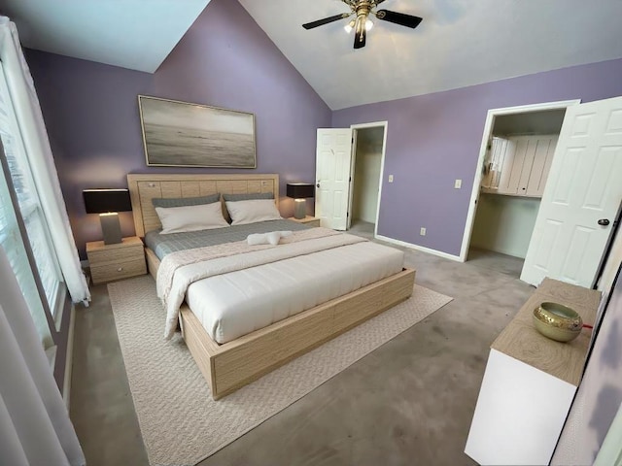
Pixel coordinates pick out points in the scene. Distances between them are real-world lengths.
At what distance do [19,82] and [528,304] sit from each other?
136 inches

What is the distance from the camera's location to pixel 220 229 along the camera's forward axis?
2.96 m

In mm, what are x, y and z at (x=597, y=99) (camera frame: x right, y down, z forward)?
(2816, -1315, 2455)

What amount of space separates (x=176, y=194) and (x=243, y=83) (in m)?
1.88

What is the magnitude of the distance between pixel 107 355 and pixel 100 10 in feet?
7.87

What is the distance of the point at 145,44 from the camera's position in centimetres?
226

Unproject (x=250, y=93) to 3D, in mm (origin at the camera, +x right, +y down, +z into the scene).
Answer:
(-902, -2072, 3707)

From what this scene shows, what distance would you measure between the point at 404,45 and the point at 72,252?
411cm

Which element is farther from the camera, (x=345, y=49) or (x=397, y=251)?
(x=345, y=49)

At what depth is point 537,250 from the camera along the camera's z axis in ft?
9.27

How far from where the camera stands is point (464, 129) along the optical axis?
11.1ft

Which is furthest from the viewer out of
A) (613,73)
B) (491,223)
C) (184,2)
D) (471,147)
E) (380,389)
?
(491,223)

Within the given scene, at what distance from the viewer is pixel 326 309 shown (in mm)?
1758

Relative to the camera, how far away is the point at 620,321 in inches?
24.5

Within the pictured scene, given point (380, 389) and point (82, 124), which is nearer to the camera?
point (380, 389)

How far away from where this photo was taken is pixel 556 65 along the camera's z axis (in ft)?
8.47

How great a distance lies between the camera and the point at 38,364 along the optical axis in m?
0.81

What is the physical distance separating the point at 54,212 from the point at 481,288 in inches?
161

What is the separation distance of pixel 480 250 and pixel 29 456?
4.99 m

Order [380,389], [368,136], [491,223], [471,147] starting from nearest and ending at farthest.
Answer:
1. [380,389]
2. [471,147]
3. [491,223]
4. [368,136]

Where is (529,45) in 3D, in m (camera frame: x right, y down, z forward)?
(2.19, -1.89, 2.51)

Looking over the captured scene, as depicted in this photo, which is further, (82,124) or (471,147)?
(471,147)

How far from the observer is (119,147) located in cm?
290
